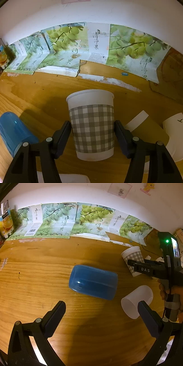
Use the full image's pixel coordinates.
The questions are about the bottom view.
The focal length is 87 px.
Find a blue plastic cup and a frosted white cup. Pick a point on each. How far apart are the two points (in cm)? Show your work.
Blue plastic cup: at (93, 282), depth ≈ 17.4 cm
Frosted white cup: at (136, 301), depth ≈ 18.6 cm
Difference in the image plane ≈ 10.9 cm
Depth difference = 18.6 − 17.4 = 1.2 cm
Total distance = √(difference in the image plane² + depth difference²) = √(10.9² + 1.2²) = 11.0 cm
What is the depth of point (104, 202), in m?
0.24
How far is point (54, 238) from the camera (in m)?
0.26
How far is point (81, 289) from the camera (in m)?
0.17
